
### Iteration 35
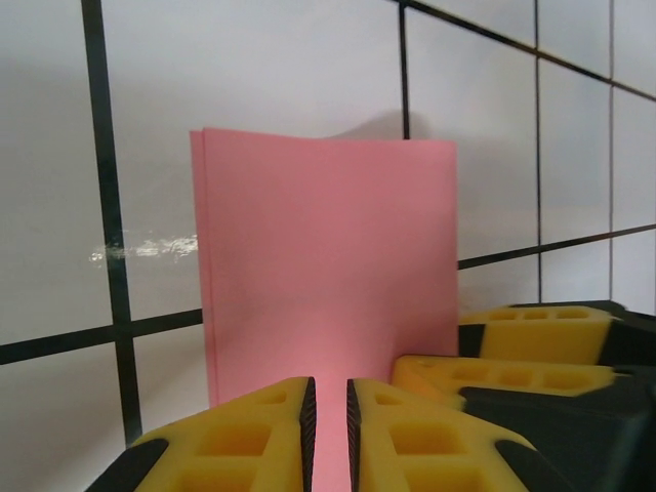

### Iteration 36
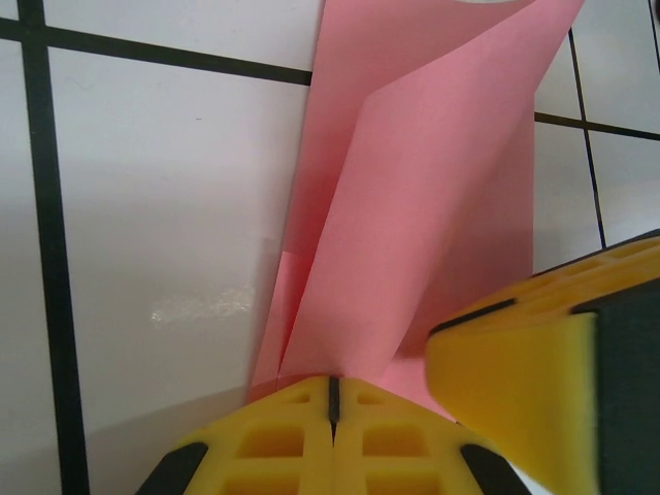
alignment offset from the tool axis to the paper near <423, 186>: 1.0 inches to the right, then 1.4 inches up
